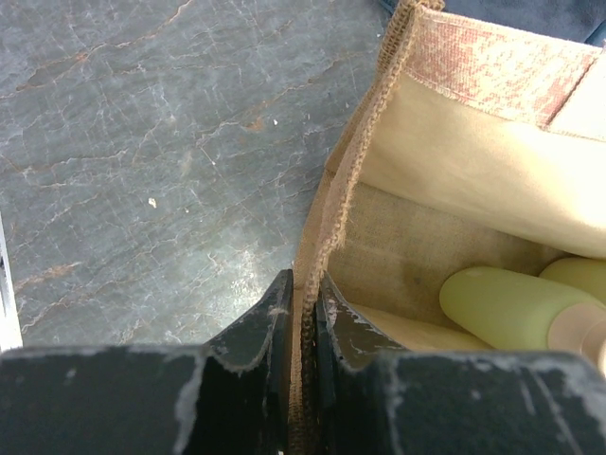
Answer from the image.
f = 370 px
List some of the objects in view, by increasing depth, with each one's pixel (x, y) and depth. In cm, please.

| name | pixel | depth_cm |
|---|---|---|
| light green bottle | [507, 310] | 27.6 |
| light green bottle | [587, 275] | 30.8 |

